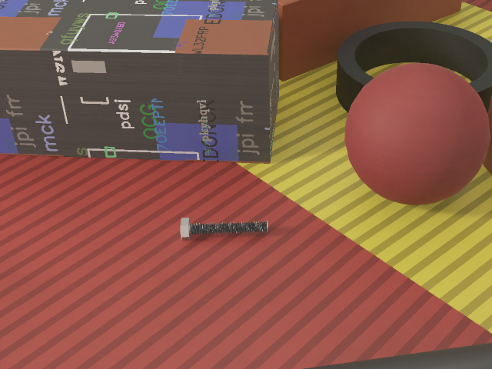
- How far is the ball near (417,134) from where the picture was taken?
- Approximately 31.6 cm.
- depth from camera for the bolt near (219,227)
- Approximately 34.1 cm.
- What's the distance to the point at (34,22) from the camera position?
- Approximately 38.6 cm.
- Work out how far the point at (104,67) is from the camera's viewpoint.
- Approximately 36.4 cm.
- Work out how far the point at (416,97) is from the camera's viewpoint.
- Approximately 31.9 cm.
